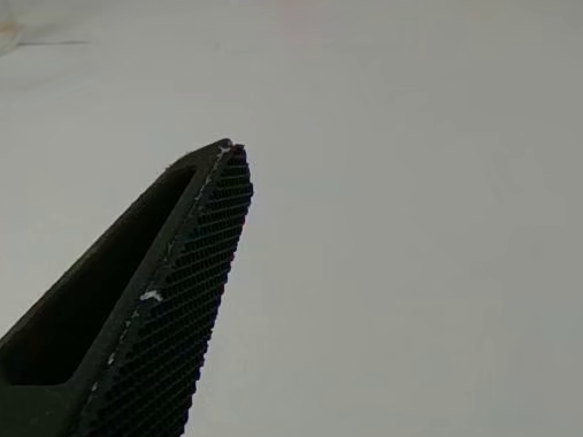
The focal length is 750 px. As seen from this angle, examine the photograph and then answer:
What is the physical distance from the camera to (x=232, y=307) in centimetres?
31.3

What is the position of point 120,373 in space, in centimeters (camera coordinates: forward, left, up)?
(8.8, 1.8, -1.7)

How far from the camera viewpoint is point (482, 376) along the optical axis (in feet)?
0.859

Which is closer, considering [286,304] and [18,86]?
[286,304]

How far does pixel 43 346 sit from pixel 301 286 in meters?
0.222

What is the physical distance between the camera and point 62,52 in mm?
516

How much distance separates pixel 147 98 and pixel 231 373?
215 mm

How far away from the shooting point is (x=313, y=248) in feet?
1.085

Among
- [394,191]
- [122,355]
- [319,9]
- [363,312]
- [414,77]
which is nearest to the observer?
[122,355]

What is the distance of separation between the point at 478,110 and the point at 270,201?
121 millimetres

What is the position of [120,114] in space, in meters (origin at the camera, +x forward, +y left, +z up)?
(0.443, 0.090, 0.058)

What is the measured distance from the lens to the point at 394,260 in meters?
0.315

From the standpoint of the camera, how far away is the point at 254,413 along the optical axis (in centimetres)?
27.2

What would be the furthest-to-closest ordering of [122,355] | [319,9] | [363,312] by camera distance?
[319,9], [363,312], [122,355]

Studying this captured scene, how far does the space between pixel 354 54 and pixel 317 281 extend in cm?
19.0

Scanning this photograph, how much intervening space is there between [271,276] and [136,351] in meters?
0.231

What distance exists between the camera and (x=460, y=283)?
298 mm

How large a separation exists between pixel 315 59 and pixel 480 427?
0.902 ft

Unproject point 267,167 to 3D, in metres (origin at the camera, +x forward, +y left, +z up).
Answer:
(0.382, 0.010, 0.025)

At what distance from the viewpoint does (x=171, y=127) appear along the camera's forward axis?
424 millimetres

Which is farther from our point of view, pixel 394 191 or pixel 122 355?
pixel 394 191

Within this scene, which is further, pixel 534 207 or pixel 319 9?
pixel 319 9

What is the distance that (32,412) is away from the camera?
3.27 inches
